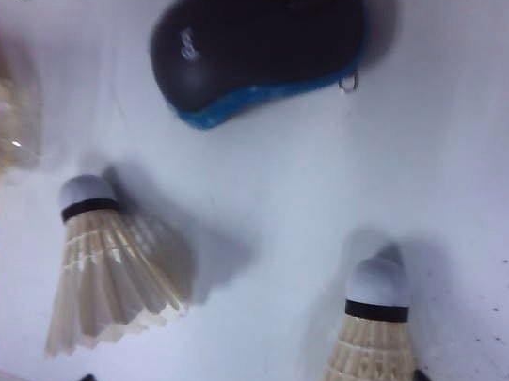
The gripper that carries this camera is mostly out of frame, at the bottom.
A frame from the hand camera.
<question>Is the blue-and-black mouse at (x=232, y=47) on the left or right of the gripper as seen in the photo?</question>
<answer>Should be left.</answer>
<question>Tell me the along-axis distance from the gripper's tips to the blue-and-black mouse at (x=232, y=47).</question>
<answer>Approximately 11.0 cm.</answer>
